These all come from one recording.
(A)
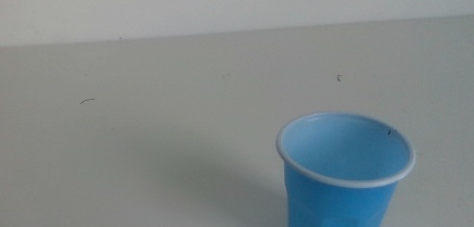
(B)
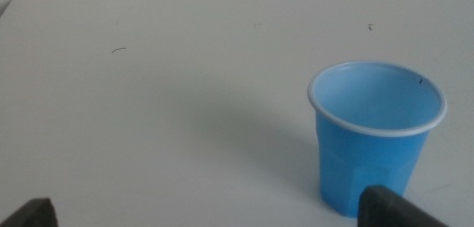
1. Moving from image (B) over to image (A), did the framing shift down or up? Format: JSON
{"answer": "up"}
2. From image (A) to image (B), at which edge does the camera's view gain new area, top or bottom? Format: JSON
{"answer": "bottom"}
